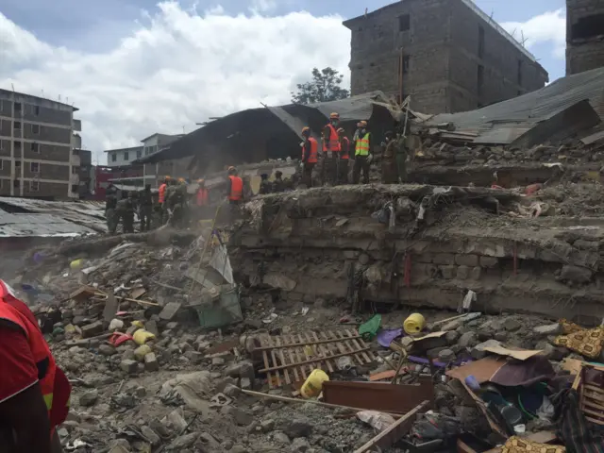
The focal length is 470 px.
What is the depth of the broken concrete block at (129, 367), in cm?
675.8
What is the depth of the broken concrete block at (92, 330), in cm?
816.4
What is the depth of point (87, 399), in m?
5.578
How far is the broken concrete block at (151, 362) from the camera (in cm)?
687.1
